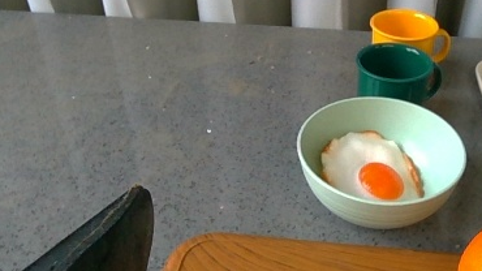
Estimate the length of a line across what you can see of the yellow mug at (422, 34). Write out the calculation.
True size ≈ 9.7 cm
Opposite edges: (372, 19), (450, 43)
Size in the image = √((450 - 372)² + (43 - 19)²) = 82 px
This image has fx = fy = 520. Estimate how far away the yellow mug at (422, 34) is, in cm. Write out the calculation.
Depth = focal length × true size / size in the image = 520 × 9.7 / 82 = 61.5 cm
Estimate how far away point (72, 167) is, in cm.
46.3
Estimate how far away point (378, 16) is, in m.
0.596
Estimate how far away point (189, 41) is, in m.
0.677
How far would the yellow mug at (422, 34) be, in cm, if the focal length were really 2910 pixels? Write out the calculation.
Depth = focal length × true size / size in the image = 2910 × 9.7 / 82 = 344.2 cm
